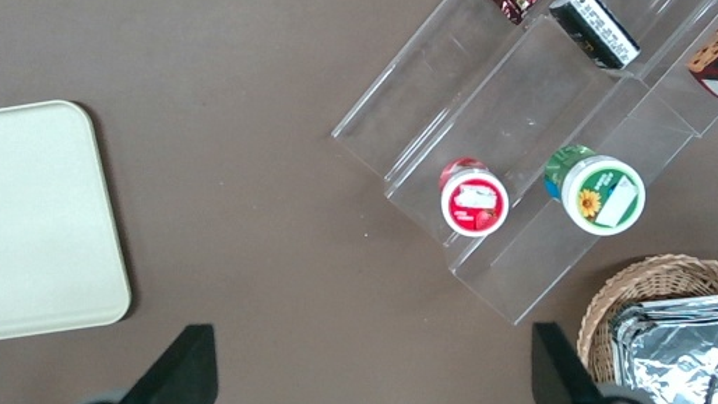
In 'from the camera, the green gum near (597, 185) is on the ___ of the red bottle near (472, 199)', which option is incorrect, right or left?
left
Gust hitting the green gum near (597, 185) on its outward-facing side: would it move right or left in the photo?
left
During a left-to-right gripper sweep in the camera's view, is the red bottle near (472, 199) reached after or before the gripper's present spot?
after
